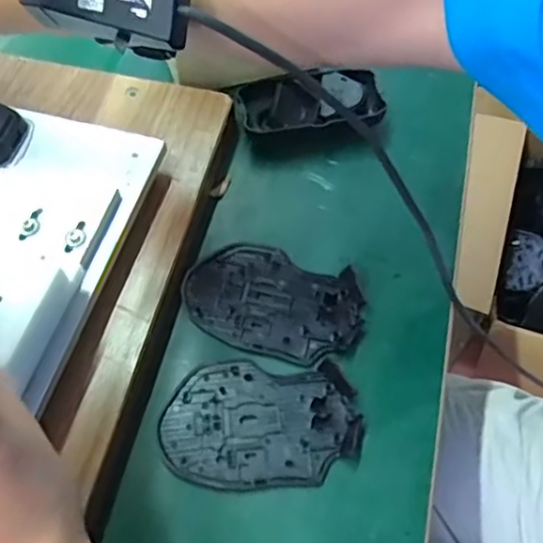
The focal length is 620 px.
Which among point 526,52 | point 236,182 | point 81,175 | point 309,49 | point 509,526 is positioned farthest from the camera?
point 509,526

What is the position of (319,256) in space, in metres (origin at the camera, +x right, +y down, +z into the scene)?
(0.034, -0.011, 0.436)

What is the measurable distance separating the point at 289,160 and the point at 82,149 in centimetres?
15.4

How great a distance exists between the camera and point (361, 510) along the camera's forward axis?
14.18 inches

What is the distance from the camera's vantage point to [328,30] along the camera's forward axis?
283 millimetres

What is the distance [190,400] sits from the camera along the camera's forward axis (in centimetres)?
37.8

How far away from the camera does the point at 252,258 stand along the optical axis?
1.398 ft

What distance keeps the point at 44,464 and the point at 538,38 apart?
255mm

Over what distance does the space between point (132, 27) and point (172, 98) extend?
20.1 cm

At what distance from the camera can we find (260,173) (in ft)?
1.531

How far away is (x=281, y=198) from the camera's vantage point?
45.8 cm

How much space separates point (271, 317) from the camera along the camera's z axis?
0.407m

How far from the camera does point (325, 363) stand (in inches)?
15.46

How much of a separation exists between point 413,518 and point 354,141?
0.882 feet

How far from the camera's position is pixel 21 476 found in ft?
0.776

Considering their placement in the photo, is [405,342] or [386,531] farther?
[405,342]

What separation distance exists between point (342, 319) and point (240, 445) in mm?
102

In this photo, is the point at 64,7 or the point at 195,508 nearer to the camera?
the point at 64,7

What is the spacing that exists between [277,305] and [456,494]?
0.839 ft

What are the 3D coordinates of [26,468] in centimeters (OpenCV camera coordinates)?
(-9.3, 7.5, 24.0)

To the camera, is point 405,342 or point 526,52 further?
point 405,342

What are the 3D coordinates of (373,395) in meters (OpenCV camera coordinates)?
(0.064, 0.077, 0.387)

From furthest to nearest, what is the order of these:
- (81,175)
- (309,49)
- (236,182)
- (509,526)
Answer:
(509,526) → (236,182) → (81,175) → (309,49)
